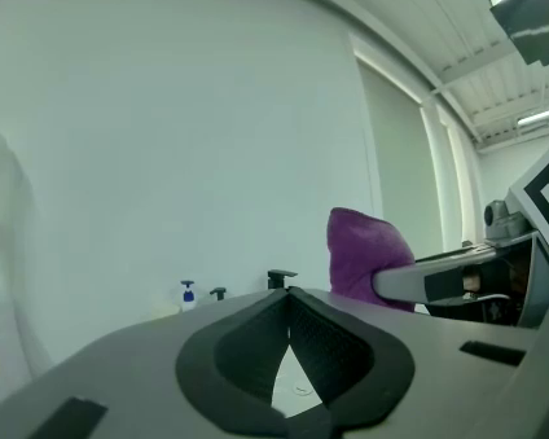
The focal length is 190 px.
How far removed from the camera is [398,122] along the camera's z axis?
1.633 metres

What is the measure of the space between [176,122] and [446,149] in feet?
10.785

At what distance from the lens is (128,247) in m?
0.522

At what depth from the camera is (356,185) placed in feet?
3.203

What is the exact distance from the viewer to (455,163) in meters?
2.407

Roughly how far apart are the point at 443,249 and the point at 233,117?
2810mm

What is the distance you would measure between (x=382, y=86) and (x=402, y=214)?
134.0 centimetres

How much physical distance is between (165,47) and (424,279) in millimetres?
1004

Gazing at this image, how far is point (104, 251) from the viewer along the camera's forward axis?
1.602 feet

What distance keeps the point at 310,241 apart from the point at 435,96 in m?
3.052

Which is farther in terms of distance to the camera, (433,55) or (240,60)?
(433,55)

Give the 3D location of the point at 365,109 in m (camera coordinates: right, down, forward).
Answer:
(0.609, -0.715, 1.087)

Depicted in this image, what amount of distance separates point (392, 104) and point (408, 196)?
99.1cm

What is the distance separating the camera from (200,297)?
2.013 ft

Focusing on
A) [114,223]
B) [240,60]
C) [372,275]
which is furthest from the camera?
[240,60]

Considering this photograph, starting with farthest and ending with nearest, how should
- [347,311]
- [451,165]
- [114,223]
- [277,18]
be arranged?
[451,165] > [277,18] > [114,223] > [347,311]

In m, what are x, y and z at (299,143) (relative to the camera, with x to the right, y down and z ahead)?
(0.112, -0.337, 0.813)

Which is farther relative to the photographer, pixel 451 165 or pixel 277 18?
pixel 451 165

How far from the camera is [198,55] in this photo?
23.90 inches

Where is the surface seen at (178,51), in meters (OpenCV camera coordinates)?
(-0.402, -0.665, 0.568)

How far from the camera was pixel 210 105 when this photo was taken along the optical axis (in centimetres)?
63.6

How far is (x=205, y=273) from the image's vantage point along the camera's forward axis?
24.56 inches

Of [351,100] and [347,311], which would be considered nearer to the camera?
[347,311]
